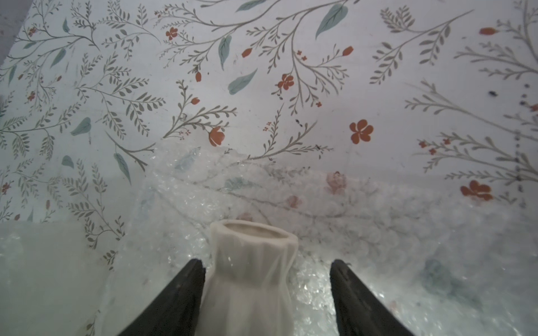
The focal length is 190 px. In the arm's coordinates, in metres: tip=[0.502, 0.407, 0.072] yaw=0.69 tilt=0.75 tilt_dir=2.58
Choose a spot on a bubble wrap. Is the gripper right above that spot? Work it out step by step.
Bubble wrap: at (441, 252)
Going straight down, the gripper lands at: (284, 254)
Offset right in the image ≈ 0.097 m
Offset up in the image ≈ 0.006 m
Image right, in the arm's axes = (cos(yaw), sin(yaw)) = (cos(0.69), sin(0.69)) = (0.771, 0.637)
Image up, in the arm's axes = (-sin(yaw), cos(yaw)) = (-0.637, 0.771)
Move = offset right × image right + offset up × image up = 0.097 × (0.771, 0.637) + 0.006 × (-0.637, 0.771) = (0.071, 0.066) m
Goal = tip + move = (0.502, 0.407) + (0.071, 0.066) = (0.573, 0.473) m
Length of the move = √(0.071² + 0.066²) = 0.097 m
Lined up (within 0.02 m)? 0.097 ≥ 0.02, so no
